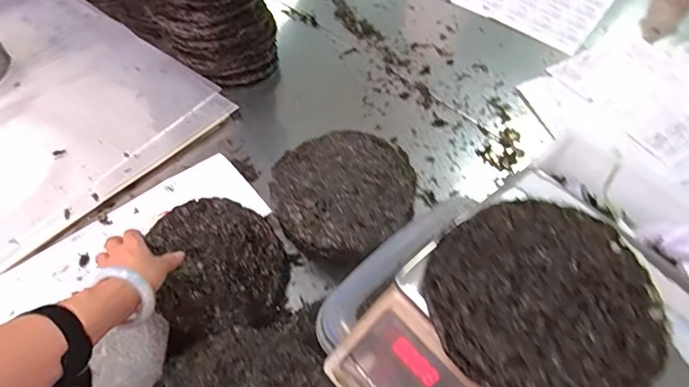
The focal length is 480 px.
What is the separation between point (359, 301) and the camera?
0.58 meters

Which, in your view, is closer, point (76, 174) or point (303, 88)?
point (76, 174)

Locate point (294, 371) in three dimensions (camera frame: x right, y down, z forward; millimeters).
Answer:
(-56, 198, 528)

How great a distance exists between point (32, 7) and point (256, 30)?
55.1cm

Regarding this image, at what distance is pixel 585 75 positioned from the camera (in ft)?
3.52

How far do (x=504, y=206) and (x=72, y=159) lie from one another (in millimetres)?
747

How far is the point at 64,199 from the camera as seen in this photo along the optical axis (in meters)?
0.80

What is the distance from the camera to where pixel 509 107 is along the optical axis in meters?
1.01

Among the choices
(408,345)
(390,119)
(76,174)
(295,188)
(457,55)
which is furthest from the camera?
(457,55)

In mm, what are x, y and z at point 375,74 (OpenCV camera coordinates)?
(70, -267, 1069)

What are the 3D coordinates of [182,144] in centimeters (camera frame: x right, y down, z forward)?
(-30.6, -9.2, 89.9)

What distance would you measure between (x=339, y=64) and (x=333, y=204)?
1.638ft

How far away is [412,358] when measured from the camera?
1.555ft

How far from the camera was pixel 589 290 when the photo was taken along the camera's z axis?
0.44 metres

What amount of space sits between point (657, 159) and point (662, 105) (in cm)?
17.1

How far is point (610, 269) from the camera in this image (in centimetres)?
45.6

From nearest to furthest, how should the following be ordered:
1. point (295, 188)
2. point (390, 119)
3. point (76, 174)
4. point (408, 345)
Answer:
point (408, 345), point (295, 188), point (76, 174), point (390, 119)

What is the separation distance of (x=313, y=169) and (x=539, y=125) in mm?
526

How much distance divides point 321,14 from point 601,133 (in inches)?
27.43

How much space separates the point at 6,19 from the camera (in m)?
1.05

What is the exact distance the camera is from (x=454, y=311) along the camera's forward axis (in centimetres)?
42.5

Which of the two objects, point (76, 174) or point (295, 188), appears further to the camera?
point (76, 174)

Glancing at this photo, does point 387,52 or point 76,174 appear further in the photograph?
point 387,52
